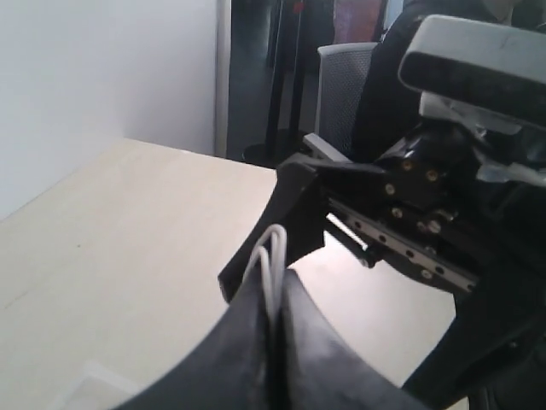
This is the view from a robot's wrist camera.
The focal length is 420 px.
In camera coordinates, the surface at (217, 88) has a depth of 1369 mm.
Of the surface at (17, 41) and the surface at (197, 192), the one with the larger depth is the surface at (197, 192).
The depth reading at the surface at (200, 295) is 579 mm.
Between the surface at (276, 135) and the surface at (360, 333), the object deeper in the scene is the surface at (276, 135).
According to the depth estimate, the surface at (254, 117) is 2931 mm from the camera.
